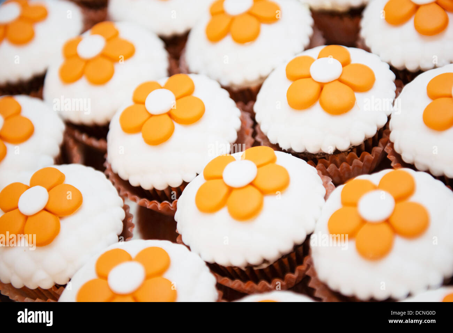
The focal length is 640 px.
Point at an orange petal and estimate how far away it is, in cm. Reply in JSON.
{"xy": [156, 291], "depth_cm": 26.2}
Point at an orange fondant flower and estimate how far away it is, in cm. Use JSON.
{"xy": [130, 277], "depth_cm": 26.5}
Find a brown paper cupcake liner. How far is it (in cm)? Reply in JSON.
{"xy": [170, 192], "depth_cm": 33.2}
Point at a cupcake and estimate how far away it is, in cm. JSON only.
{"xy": [252, 218], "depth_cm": 28.0}
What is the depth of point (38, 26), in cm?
39.1
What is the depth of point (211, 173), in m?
0.291
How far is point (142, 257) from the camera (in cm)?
27.3
